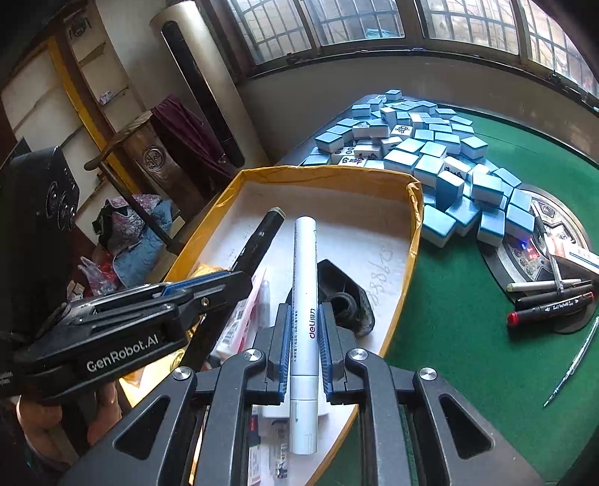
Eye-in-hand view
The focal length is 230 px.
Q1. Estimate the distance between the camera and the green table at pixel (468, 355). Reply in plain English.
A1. The distance between the lens and the green table at pixel (468, 355) is 139mm.

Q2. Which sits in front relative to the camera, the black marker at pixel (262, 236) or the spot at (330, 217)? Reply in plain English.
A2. Weighing the black marker at pixel (262, 236) against the spot at (330, 217) for camera distance, the nearer is the black marker at pixel (262, 236).

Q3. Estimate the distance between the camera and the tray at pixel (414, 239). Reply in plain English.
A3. Measured from the camera, the tray at pixel (414, 239) is 147mm away.

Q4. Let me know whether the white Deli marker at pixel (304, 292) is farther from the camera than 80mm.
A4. Yes

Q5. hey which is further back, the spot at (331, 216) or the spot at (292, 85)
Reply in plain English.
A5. In this photo, of the spot at (331, 216) and the spot at (292, 85), the more distant one is the spot at (292, 85).

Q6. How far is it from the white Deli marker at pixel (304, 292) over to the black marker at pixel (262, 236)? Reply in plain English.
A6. A string stretched from the white Deli marker at pixel (304, 292) to the black marker at pixel (262, 236) would measure 64mm.

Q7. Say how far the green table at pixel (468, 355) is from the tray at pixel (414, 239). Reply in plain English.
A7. The direct distance between the green table at pixel (468, 355) and the tray at pixel (414, 239) works out to 112mm.

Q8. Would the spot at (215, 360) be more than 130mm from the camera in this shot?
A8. Yes

